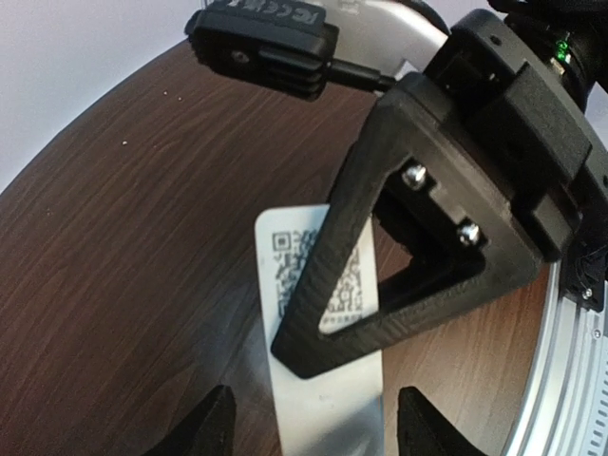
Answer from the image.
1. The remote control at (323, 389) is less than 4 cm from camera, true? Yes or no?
no
